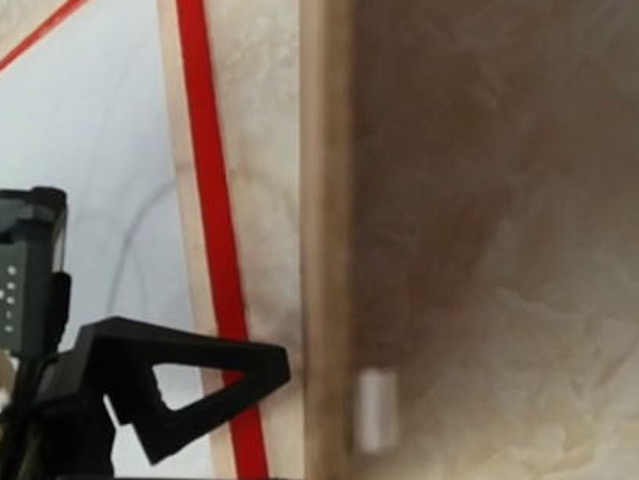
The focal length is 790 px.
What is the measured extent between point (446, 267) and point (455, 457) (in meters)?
0.075

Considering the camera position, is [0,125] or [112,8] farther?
[0,125]

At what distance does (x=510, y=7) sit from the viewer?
301 mm

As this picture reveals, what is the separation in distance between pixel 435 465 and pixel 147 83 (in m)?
0.271

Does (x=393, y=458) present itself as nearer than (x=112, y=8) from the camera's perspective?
Yes

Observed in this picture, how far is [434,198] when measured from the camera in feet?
1.049

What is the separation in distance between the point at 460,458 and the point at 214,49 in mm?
245

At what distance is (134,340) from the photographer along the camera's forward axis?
32.3cm

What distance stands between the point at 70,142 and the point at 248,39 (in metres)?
0.167

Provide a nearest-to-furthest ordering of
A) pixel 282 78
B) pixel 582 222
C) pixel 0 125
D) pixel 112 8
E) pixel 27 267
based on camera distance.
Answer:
pixel 27 267 → pixel 582 222 → pixel 282 78 → pixel 112 8 → pixel 0 125

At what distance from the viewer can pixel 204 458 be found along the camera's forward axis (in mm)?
388

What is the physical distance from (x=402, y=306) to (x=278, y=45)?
146 millimetres

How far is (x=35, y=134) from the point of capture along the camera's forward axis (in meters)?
0.534

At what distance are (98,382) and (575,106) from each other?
215mm

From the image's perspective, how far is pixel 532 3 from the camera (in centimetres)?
29.5

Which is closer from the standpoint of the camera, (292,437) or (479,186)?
(479,186)

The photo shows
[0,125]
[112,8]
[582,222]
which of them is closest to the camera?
[582,222]

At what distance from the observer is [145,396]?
1.103 feet

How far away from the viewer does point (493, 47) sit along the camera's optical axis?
1.002 feet

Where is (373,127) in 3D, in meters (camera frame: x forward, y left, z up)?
(0.342, -0.023, 0.049)

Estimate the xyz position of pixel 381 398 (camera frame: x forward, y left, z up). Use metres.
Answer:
(0.331, -0.026, -0.067)

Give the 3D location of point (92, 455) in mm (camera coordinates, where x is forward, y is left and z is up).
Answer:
(294, 87, -83)

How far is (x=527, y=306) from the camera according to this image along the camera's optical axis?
290 millimetres
